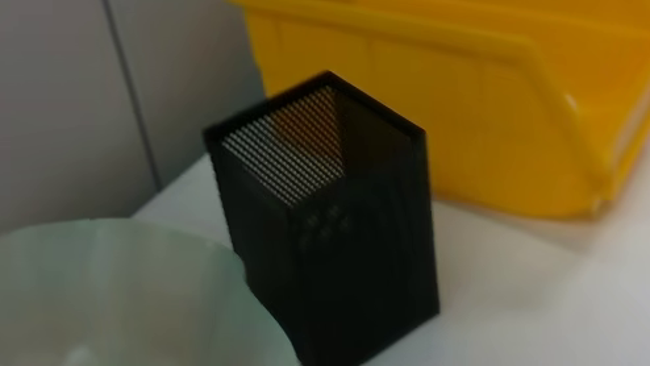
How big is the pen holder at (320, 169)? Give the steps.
Real size ≈ 12.6 cm
Edges: (282, 94), (398, 338)
Size in pixels = √((398 - 282)² + (338 - 94)²) = 270 px
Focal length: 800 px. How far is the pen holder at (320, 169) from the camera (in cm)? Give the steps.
Depth = focal length × real size / size in pixels = 800 × 12.6 / 270 = 37.3 cm
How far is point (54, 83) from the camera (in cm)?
46.6
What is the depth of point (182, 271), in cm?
38.7
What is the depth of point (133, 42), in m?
0.516
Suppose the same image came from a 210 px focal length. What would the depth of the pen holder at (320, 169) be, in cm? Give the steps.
Depth = focal length × real size / size in pixels = 210 × 12.6 / 270 = 9.8 cm
